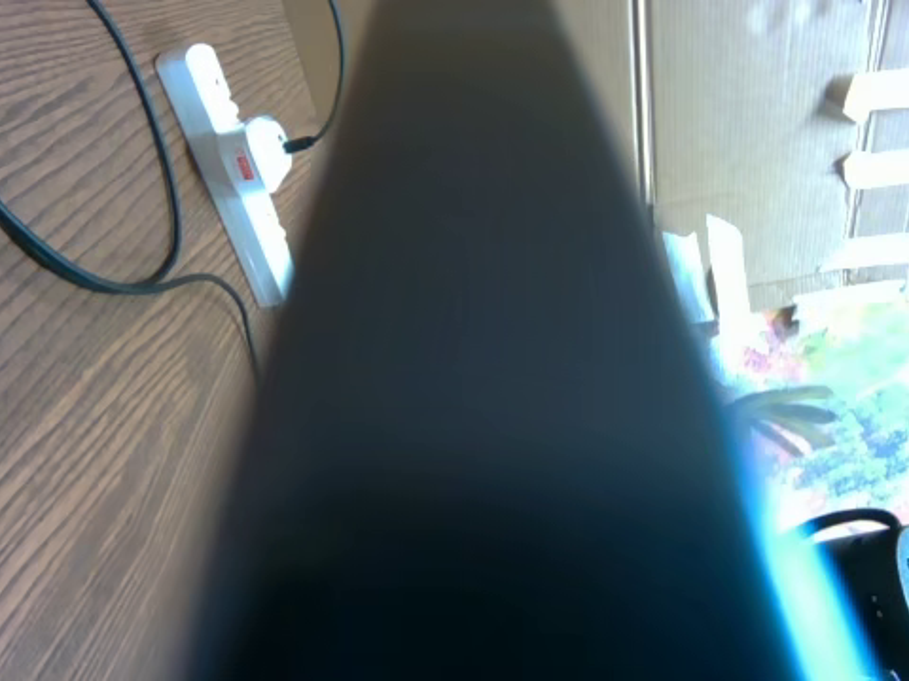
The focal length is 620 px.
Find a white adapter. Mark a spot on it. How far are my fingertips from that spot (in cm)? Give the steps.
Where the fingertips would meet: pixel (457, 558), depth ≈ 9.5 cm
White adapter: pixel (237, 148), depth ≈ 44.1 cm
Ahead = object depth - fingertip depth = 44.1 - 9.5 = 34.6 cm
Right of the fingertips ≈ -16.2 cm
Down from the fingertips ≈ -17.3 cm
Total distance = √(ahead² + right² + down²) = √(34.6² + (-16.2)² + (-17.3)²) = 41.9 cm
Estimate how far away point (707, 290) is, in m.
1.016
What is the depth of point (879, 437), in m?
1.197
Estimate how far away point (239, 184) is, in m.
0.453
